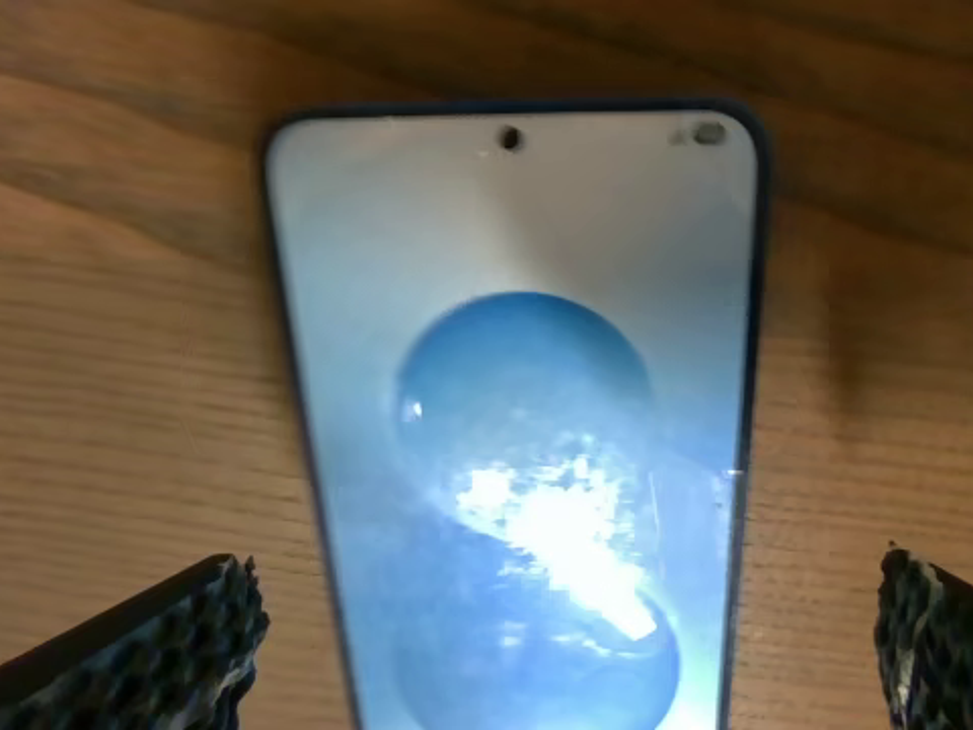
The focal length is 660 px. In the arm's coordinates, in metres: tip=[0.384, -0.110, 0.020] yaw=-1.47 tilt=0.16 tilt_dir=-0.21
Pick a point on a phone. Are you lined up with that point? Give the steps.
Phone: pixel (519, 386)
Where the gripper would land: (562, 510)
Error right in the picture ≈ -0.008 m
Error up in the picture ≈ 0.024 m
Picture right, in the arm's axes = (cos(yaw), sin(yaw)) = (cos(-1.47), sin(-1.47)) = (0.101, -0.995)
Picture up, in the arm's axes = (-sin(yaw), cos(yaw)) = (0.995, 0.101)
Move = error right * picture right + error up * picture up = -0.008 * (0.101, -0.995) + 0.024 * (0.995, 0.101) = (0.023, 0.010) m
New position = tip + move = (0.384, -0.110) + (0.023, 0.010) = (0.407, -0.100) m
Length of the move = sqrt(0.023^2 + 0.010^2) = 0.025 m
Lined up (within 0.02 m)? 0.025 >= 0.02, so no
